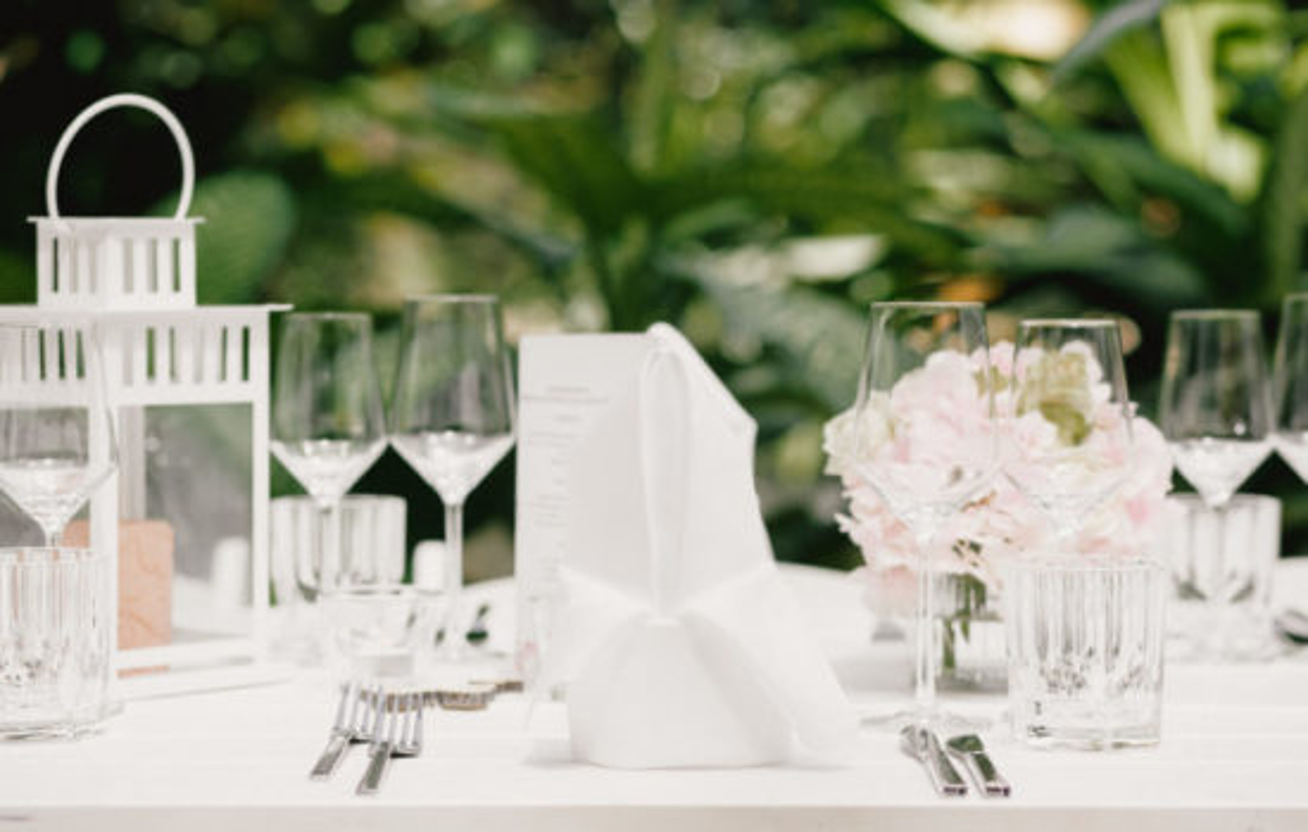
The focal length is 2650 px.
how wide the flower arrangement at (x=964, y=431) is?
18 centimeters
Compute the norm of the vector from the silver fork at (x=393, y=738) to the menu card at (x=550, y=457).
27 centimeters
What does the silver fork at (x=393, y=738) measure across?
3 centimeters
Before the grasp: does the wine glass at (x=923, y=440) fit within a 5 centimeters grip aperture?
no
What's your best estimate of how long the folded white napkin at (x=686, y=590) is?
23 centimeters
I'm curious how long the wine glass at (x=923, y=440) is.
23 centimeters
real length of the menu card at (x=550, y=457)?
21 centimeters
